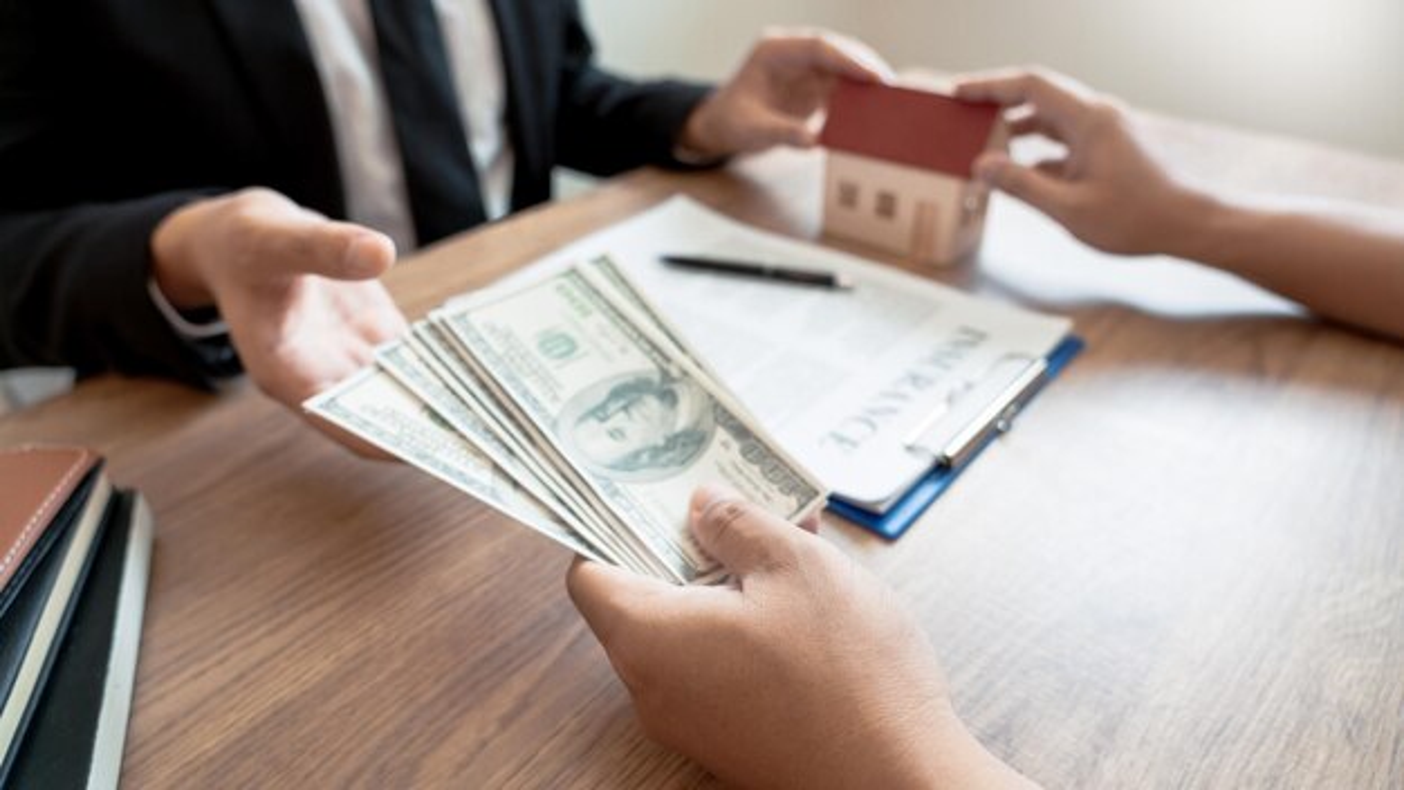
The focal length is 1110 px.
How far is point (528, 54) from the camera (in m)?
1.03
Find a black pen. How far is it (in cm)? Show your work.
Location: (761, 270)
Edges: (662, 256), (851, 281)
Apparent size = sqrt((851 - 662)^2 + (281 - 256)^2) = 191 px
Actual size: about 13.5 cm
Depth = focal length * actual size / apparent size = 1110 * 13.5 / 191 = 78.5 cm
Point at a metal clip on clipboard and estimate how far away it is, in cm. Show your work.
Location: (976, 411)
Edges: (913, 452), (1046, 360)
Apparent size = sqrt((1046 - 913)^2 + (452 - 360)^2) = 162 px
Actual size: about 9.4 cm
Depth = focal length * actual size / apparent size = 1110 * 9.4 / 162 = 64.4 cm
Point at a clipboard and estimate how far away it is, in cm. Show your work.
Location: (961, 452)
Edges: (869, 530), (1084, 344)
Apparent size = sqrt((1084 - 869)^2 + (530 - 344)^2) = 284 px
Actual size: about 15.7 cm
Depth = focal length * actual size / apparent size = 1110 * 15.7 / 284 = 61.4 cm
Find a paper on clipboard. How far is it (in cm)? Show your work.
Location: (821, 342)
Edges: (575, 243), (956, 396)
Apparent size = sqrt((956 - 575)^2 + (396 - 243)^2) = 411 px
Actual size: about 26.6 cm
Depth = focal length * actual size / apparent size = 1110 * 26.6 / 411 = 71.8 cm
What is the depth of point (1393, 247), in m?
0.72
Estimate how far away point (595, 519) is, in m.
0.52
